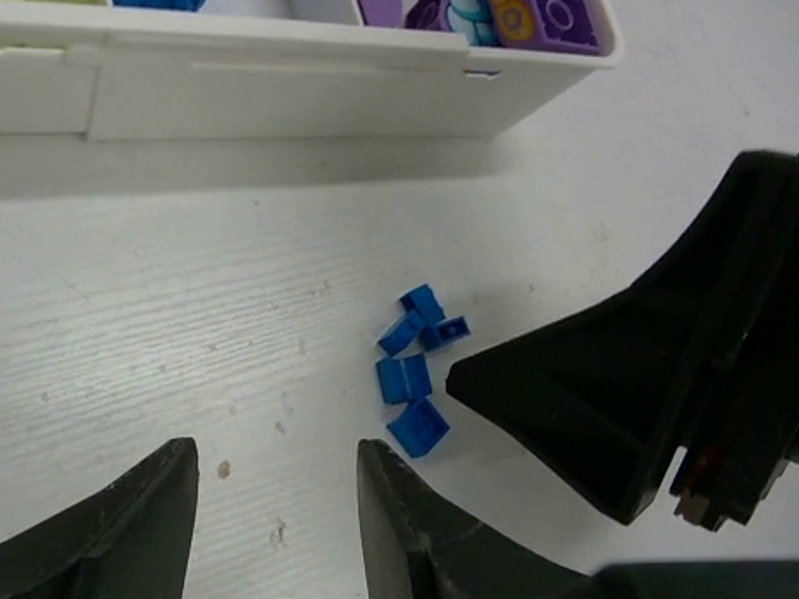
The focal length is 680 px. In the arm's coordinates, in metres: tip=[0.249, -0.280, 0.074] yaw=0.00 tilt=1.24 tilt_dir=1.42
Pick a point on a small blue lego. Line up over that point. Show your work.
Small blue lego: pixel (421, 426)
Where the gripper would land: (203, 497)
Offset right in the picture ≈ 0.077 m
Offset up in the picture ≈ 0.029 m
Picture right, in the arm's axes = (cos(yaw), sin(yaw)) = (cos(0.00), sin(0.00)) = (1.000, 0.000)
Picture up, in the arm's axes = (-sin(yaw), cos(yaw)) = (0.000, 1.000)
Move = offset right * picture right + offset up * picture up = 0.077 * (1.000, 0.000) + 0.029 * (0.000, 1.000) = (0.077, 0.029) m
Goal = tip + move = (0.249, -0.280) + (0.077, 0.029) = (0.326, -0.251) m
Distance to move = sqrt(0.077^2 + 0.029^2) = 0.082 m
Lined up before moving (within 0.02 m)? 0.082 >= 0.02, so no
